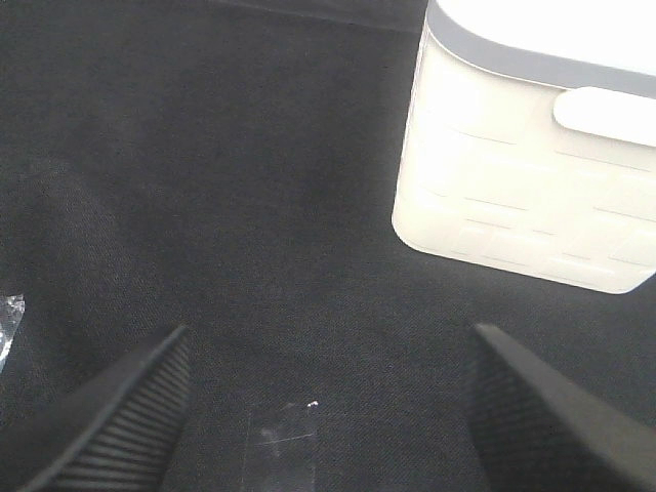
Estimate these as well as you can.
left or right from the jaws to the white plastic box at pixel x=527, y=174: right
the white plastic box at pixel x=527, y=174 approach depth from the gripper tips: 0.227 metres
